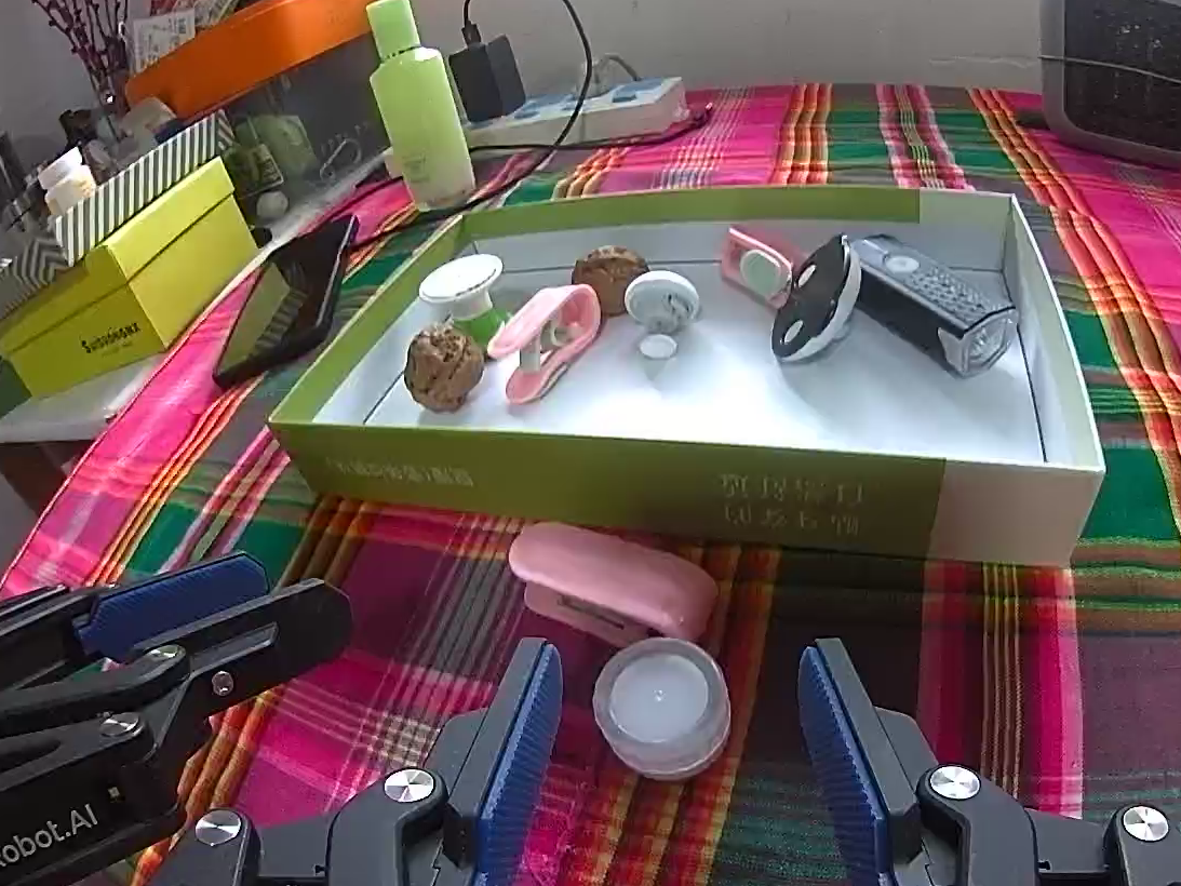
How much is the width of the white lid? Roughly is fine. 27 millimetres
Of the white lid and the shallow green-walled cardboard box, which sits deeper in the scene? the shallow green-walled cardboard box
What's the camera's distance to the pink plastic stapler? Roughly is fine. 143 millimetres
